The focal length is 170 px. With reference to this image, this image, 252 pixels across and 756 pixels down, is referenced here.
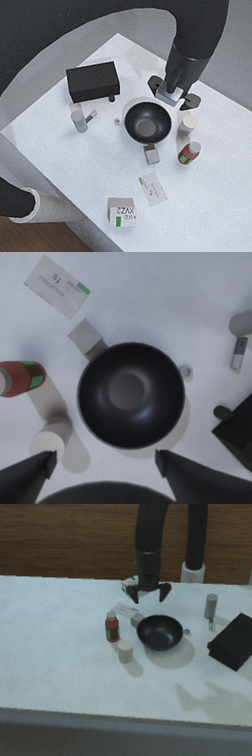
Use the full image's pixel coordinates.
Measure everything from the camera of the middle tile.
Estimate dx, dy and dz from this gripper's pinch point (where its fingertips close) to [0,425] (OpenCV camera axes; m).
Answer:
(-0.188, 0.029, 0.156)

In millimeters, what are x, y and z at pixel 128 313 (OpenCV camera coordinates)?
(3, -101, 274)

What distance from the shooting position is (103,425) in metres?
0.26

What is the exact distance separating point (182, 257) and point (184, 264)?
0.01 metres

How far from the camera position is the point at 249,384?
314mm

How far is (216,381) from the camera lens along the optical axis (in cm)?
30.5

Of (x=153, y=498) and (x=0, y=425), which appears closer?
(x=153, y=498)

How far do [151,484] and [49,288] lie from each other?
36.2 centimetres

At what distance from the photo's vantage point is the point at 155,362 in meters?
0.26

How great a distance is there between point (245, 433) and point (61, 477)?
29.0 centimetres

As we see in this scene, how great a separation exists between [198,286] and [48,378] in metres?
0.28

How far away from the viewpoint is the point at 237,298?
11.67 inches

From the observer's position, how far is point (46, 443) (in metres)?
0.21

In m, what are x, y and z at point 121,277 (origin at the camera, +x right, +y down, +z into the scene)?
(-0.007, -0.155, 0.267)

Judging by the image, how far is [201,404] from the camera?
12.02 inches

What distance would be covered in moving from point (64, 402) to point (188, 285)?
270 millimetres

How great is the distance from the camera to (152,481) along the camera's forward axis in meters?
0.31

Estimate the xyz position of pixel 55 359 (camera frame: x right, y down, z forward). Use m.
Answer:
(-0.111, -0.029, 0.264)

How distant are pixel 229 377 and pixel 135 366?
162 millimetres

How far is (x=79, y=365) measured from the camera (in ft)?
0.89

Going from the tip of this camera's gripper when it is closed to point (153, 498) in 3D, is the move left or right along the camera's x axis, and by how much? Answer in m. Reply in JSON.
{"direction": "right", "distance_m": 0.018}
